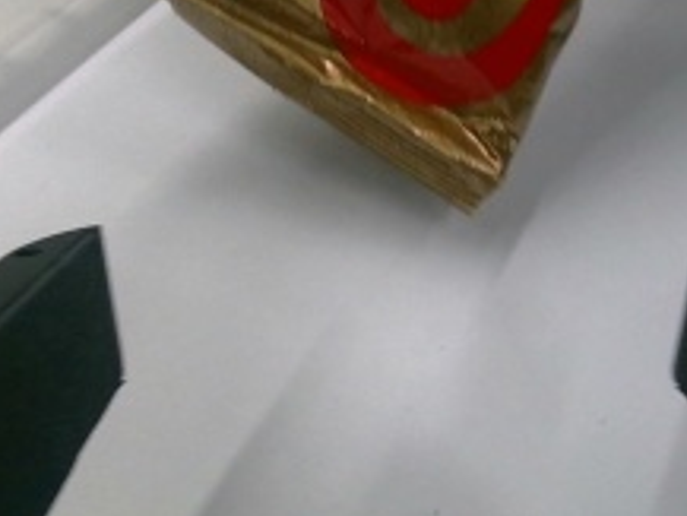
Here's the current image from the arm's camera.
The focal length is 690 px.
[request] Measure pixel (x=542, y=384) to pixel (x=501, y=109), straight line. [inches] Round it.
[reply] 2
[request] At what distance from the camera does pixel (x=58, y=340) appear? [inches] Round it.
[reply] 3
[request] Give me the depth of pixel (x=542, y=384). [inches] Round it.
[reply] 6
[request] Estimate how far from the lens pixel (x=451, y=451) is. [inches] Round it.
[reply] 5
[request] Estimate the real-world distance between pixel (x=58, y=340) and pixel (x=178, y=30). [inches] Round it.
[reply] 6
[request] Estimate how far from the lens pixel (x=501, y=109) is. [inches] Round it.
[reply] 5
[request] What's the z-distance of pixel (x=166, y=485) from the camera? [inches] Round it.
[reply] 5
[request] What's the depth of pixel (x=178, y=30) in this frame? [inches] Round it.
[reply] 8
